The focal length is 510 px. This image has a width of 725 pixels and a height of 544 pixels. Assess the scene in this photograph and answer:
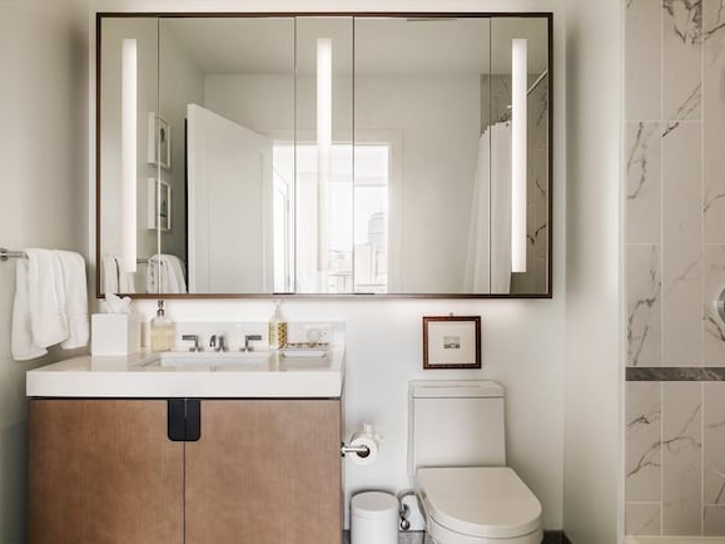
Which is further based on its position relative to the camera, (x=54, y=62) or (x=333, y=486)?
(x=54, y=62)

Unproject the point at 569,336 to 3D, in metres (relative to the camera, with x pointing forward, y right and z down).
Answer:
(1.94, 0.80, 0.25)

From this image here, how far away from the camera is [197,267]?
6.37ft

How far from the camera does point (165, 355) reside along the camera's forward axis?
73.3 inches

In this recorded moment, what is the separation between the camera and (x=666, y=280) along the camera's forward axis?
1.48 m

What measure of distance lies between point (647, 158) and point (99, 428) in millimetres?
1804

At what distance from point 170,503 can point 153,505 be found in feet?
0.17

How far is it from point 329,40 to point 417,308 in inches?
42.0

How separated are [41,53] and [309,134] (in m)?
0.93

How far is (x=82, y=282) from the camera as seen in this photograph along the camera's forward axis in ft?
5.91

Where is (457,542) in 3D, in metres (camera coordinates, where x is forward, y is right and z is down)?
(1.41, 0.27, 0.75)

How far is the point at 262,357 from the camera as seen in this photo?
185 cm

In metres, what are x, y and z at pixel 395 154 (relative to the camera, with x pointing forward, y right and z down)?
(1.92, 0.12, -0.44)

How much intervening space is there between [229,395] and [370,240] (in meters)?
0.76

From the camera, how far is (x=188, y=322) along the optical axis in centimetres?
200

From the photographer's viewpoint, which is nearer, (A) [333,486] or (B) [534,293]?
(A) [333,486]

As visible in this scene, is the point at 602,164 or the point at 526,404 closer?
the point at 602,164

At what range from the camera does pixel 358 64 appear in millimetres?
1907

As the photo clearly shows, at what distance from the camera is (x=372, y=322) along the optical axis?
1.99 metres

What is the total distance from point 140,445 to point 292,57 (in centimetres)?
143

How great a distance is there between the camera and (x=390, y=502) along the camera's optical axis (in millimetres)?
1848
